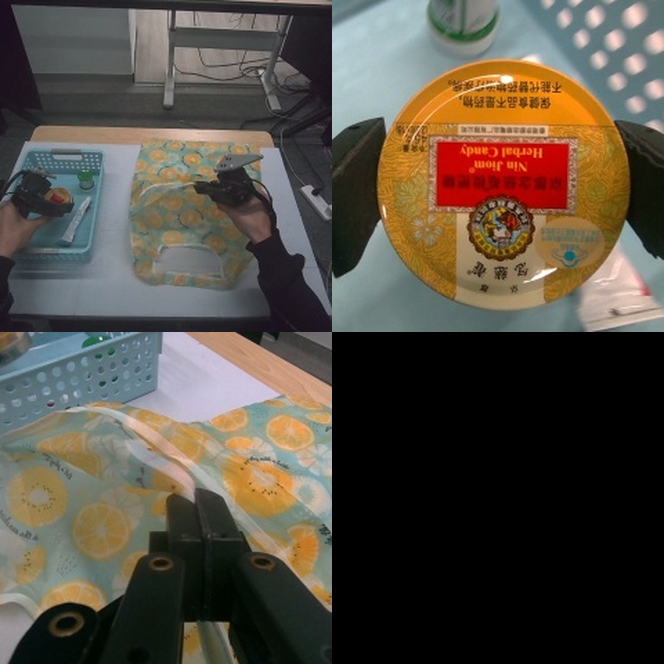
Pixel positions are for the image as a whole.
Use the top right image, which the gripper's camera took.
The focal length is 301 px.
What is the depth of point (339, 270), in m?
0.07
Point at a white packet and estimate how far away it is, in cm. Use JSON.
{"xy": [617, 294], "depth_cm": 13.4}
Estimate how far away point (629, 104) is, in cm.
15.1
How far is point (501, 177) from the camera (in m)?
0.08
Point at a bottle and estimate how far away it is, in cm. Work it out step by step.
Position in the image: (463, 24)
Edge pixels: (429, 27), (495, 27)
Span in the image = 495 - 429 = 66 px
Actual span ~ 3.6 cm
Depth = focal length * actual span / span in the image = 301 * 3.6 / 66 = 16.4 cm
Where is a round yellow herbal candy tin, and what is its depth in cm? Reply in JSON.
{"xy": [502, 183], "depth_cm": 7.7}
